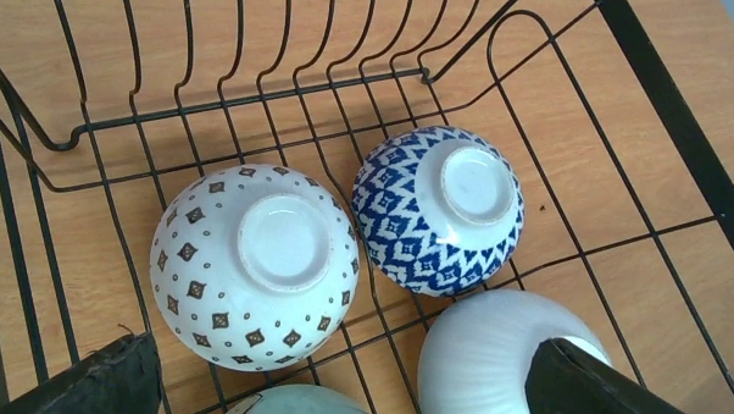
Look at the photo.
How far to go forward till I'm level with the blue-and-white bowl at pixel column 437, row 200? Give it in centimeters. Approx. 17.5 cm.
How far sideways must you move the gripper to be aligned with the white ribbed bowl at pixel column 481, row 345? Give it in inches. About 2.9 in right.
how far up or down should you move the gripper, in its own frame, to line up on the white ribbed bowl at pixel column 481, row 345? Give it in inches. The gripper's vertical error to the white ribbed bowl at pixel column 481, row 345, expressed in its own frame, is 4.5 in down.
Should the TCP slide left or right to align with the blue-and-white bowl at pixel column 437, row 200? Right, I think.
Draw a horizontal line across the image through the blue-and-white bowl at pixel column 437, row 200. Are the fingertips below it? Yes.
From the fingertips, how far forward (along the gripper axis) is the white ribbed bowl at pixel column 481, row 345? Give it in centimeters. About 12.7 cm, forward only.
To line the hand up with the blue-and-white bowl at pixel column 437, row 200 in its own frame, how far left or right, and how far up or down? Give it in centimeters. The gripper should go 5.2 cm right and 5.1 cm down.
